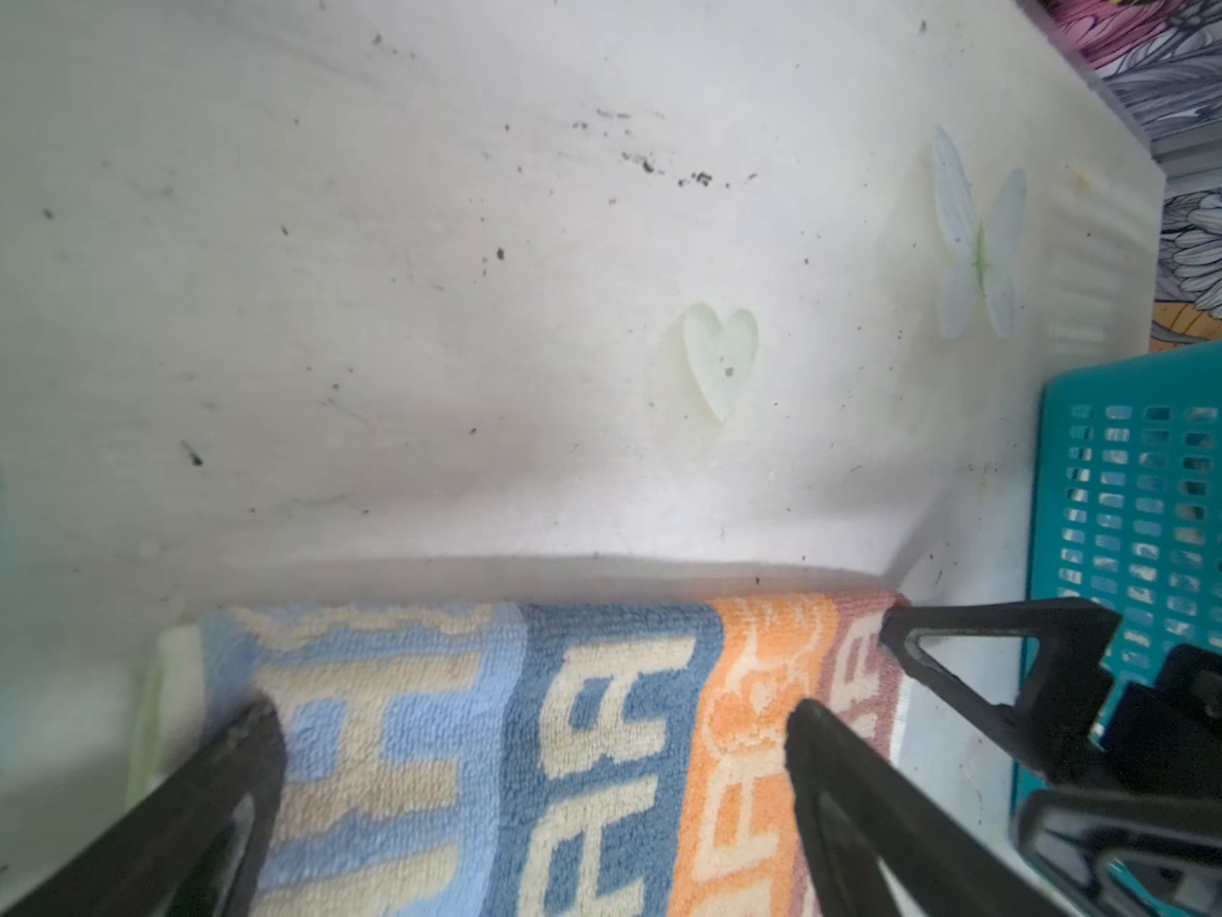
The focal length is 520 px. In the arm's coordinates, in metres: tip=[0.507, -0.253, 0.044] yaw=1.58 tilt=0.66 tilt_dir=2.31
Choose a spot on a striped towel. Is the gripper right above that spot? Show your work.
Striped towel: at (537, 759)
Going straight down, the gripper lands at: (488, 692)
Offset right in the picture ≈ 0.014 m
Offset up in the picture ≈ -0.019 m
Picture right, in the arm's axes = (cos(yaw), sin(yaw)) = (cos(1.58), sin(1.58)) = (-0.009, 1.000)
Picture up, in the arm's axes = (-sin(yaw), cos(yaw)) = (-1.000, -0.009)
Move = offset right × picture right + offset up × picture up = 0.014 × (-0.009, 1.000) + (-0.019) × (-1.000, -0.009) = (0.019, 0.014) m
Goal = tip + move = (0.507, -0.253) + (0.019, 0.014) = (0.526, -0.239) m
Length of the move = √(0.019² + 0.014²) = 0.024 m
Lined up (within 0.02 m)? 0.024 ≥ 0.02, so no
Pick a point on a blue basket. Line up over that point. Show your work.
Blue basket: at (1143, 542)
Going straight down, the gripper lands at: (488, 692)
Offset right in the picture ≈ 0.344 m
Offset up in the picture ≈ -0.004 m
Picture right, in the arm's axes = (cos(yaw), sin(yaw)) = (cos(1.58), sin(1.58)) = (-0.009, 1.000)
Picture up, in the arm's axes = (-sin(yaw), cos(yaw)) = (-1.000, -0.009)
Move = offset right × picture right + offset up × picture up = 0.344 × (-0.009, 1.000) + (-0.004) × (-1.000, -0.009) = (0.001, 0.344) m
Goal = tip + move = (0.507, -0.253) + (0.001, 0.344) = (0.508, 0.091) m
Length of the move = √(0.001² + 0.344²) = 0.344 m
Already lined up (within 0.02 m)? 0.344 ≥ 0.02, so no
